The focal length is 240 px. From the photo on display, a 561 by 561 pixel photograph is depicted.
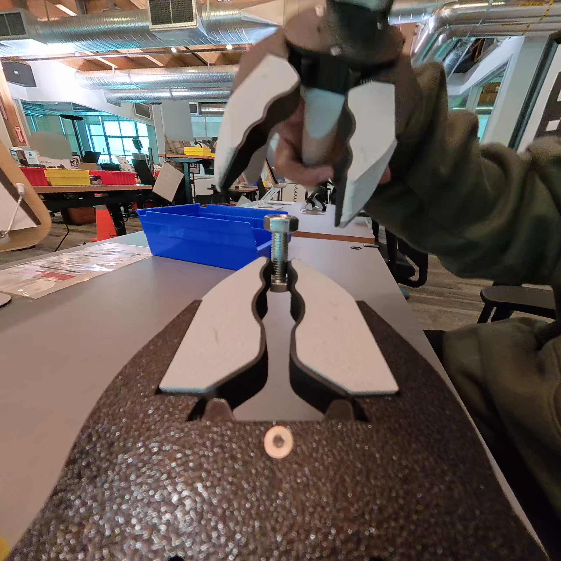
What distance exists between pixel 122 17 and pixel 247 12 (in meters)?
1.765

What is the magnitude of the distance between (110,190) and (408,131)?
2.350 m

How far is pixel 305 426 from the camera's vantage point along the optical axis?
0.171 feet

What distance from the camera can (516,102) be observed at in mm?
2818

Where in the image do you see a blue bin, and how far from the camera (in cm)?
[197,236], 48.1 cm

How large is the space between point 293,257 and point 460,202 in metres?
0.382

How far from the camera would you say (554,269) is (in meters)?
0.252

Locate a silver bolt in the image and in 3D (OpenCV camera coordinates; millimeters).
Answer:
(280, 252), at (0, -15, 128)

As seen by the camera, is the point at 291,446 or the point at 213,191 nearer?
the point at 291,446

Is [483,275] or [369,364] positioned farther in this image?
[483,275]

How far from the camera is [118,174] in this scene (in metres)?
1.961

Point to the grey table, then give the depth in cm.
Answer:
[91,327], 28.9 cm

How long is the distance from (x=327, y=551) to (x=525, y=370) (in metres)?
0.266

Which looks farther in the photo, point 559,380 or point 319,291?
point 559,380

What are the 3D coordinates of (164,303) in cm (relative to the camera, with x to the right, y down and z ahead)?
(-17.2, 3.5, 35.0)

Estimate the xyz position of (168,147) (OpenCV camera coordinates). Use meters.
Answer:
(-1.577, -1.865, 3.312)

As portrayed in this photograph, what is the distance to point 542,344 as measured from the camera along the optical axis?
0.233m

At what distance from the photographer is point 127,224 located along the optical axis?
13.899 feet

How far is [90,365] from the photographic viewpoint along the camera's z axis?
0.762 ft

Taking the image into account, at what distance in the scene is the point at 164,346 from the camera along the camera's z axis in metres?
0.074

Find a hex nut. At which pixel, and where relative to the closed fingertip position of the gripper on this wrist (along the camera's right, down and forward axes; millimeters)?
(280, 224), offset (1, -18, -22)
